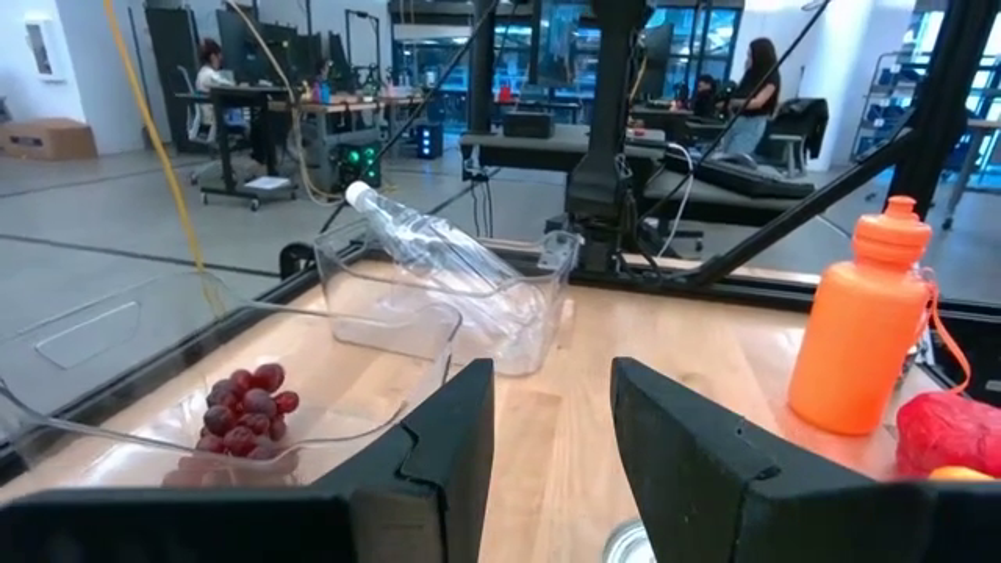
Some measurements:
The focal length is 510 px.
Input: How long does the bottle seen at (867, 321) measure from end to end in cm? A rough figure will do. Say it as you would aloud.
Output: Nineteen centimetres.
